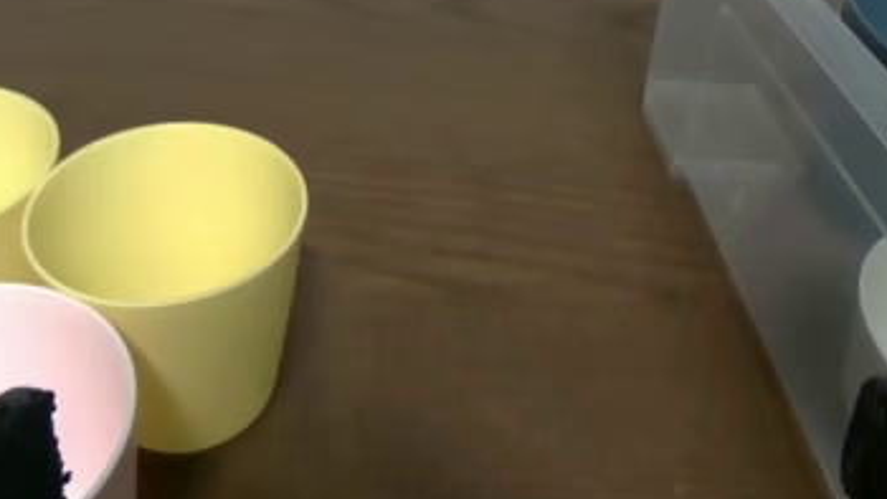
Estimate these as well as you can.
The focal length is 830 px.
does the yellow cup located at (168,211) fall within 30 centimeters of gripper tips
Yes
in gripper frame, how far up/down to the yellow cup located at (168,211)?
Down by 7.1 centimeters
